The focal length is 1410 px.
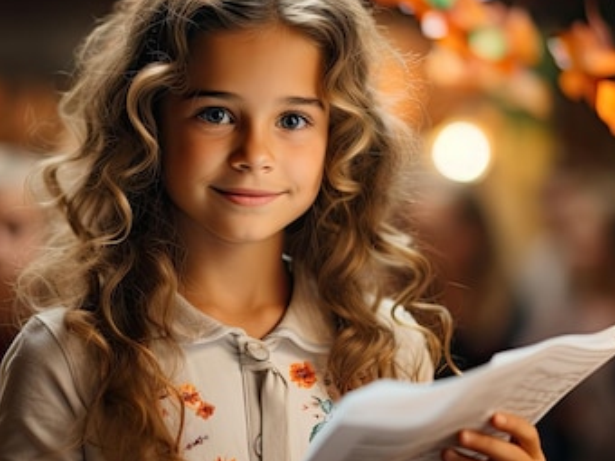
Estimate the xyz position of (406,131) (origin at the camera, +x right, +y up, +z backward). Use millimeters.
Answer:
(111, 112, -1598)

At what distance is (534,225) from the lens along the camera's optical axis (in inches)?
243

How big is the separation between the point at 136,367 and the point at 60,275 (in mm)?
175

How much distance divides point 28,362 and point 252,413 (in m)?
0.23

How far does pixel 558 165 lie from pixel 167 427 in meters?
4.66

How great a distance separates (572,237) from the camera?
438 centimetres

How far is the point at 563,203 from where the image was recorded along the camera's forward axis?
472 centimetres

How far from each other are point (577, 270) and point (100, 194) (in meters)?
2.92

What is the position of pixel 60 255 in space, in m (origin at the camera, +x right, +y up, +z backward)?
(-0.27, -0.03, -1.53)

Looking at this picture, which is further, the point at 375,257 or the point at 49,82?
the point at 49,82

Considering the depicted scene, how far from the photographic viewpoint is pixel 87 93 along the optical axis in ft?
5.07

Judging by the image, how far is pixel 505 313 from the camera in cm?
375

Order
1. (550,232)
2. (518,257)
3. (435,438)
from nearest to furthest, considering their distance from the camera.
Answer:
(435,438), (550,232), (518,257)

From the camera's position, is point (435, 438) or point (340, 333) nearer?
point (435, 438)

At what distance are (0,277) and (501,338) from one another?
1452 mm

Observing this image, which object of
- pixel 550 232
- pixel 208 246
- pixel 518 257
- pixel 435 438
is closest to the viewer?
pixel 435 438

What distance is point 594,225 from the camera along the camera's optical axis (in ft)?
14.1

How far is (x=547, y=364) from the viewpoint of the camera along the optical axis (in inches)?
49.3

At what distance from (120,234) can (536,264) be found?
3556mm

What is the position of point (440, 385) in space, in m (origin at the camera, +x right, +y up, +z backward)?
(0.11, -0.13, -1.16)

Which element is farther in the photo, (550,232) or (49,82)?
(49,82)

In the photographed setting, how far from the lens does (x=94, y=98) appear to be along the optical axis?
4.99ft

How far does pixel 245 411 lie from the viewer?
1432 millimetres
